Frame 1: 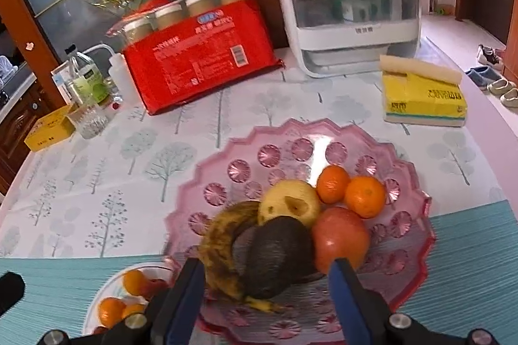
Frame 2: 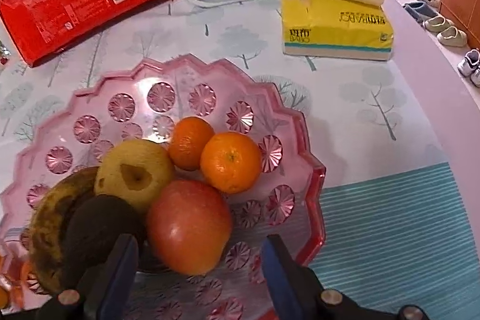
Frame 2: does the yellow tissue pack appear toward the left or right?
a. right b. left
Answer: a
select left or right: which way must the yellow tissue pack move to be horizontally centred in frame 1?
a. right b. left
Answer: b
